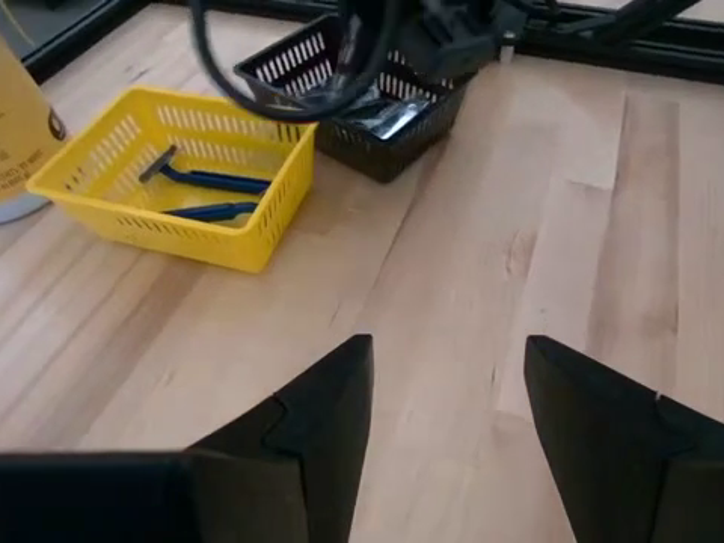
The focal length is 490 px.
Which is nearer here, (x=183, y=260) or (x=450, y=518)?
(x=450, y=518)

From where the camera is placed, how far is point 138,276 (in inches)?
13.18

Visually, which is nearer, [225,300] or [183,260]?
[225,300]

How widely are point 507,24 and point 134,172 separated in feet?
1.121

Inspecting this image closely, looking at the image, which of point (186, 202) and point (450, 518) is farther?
point (186, 202)

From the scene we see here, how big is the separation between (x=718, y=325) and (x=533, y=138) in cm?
19.4

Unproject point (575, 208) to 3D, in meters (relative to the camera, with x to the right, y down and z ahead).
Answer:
(0.151, -0.044, 0.332)

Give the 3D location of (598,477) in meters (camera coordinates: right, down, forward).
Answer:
(0.036, 0.031, 0.071)

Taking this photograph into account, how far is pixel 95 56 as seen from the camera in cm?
51.6

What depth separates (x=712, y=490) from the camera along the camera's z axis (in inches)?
1.84

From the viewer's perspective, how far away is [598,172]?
13.86 inches

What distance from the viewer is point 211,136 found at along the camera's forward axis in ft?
1.231

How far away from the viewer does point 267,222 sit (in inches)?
11.81

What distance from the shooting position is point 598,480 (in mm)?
71

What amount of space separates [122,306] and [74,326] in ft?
0.095

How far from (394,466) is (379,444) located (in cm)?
1.4

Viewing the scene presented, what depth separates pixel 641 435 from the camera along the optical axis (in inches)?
2.34

